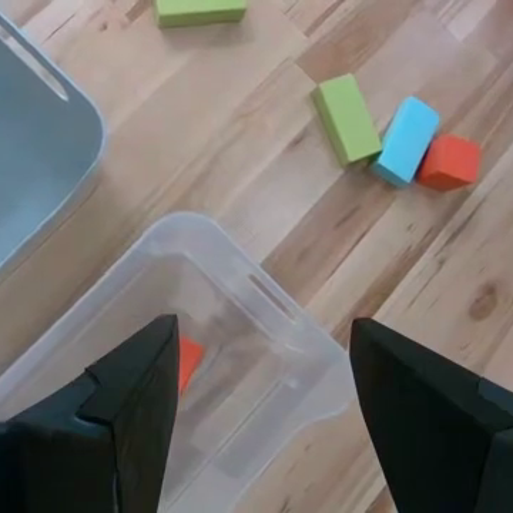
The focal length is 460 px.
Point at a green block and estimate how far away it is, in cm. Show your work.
Pixel: (339, 101)
Edge pixels: (331, 80), (362, 158)
Apparent size = sqrt((362 - 331)**2 + (158 - 80)**2) = 84 px
True size ~ 6.0 cm
Distance from the camera = focal length * true size / apparent size = 460 * 6.0 / 84 = 32.9 cm
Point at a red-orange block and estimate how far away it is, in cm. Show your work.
Pixel: (448, 173)
Edge pixels: (441, 190), (459, 137)
Apparent size = sqrt((459 - 441)**2 + (190 - 137)**2) = 56 px
True size ~ 4.0 cm
Distance from the camera = focal length * true size / apparent size = 460 * 4.0 / 56 = 32.9 cm
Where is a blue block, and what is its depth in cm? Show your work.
Pixel: (415, 121)
Edge pixels: (387, 180), (425, 103)
Apparent size = sqrt((425 - 387)**2 + (180 - 103)**2) = 86 px
True size ~ 6.5 cm
Distance from the camera = focal length * true size / apparent size = 460 * 6.5 / 86 = 34.8 cm
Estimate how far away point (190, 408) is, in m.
0.31
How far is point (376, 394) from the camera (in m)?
0.09
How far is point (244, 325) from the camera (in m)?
0.32
